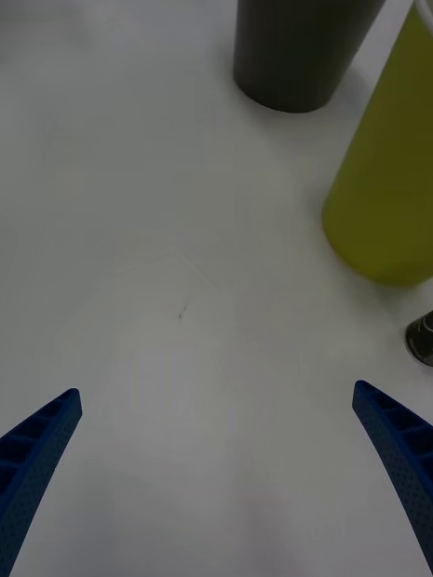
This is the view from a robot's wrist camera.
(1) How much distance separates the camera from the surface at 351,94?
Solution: approximately 55.8 cm
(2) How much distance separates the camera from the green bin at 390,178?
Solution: approximately 30.5 cm
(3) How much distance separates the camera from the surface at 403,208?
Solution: approximately 31.3 cm
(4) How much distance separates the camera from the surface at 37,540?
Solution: approximately 25.1 cm
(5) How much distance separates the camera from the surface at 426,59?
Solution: approximately 23.3 cm
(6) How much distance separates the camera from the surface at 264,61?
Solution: approximately 46.5 cm
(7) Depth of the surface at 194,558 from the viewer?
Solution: approximately 26.4 cm
